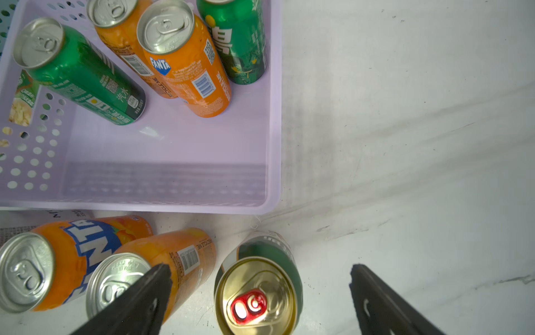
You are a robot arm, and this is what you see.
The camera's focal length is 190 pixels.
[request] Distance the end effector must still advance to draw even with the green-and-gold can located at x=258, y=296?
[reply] 12 millimeters more.
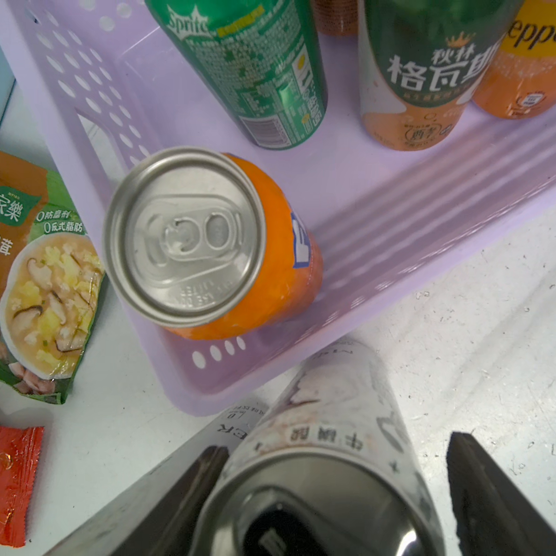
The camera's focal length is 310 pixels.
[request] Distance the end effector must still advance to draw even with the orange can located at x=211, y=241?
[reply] 30 millimeters more.
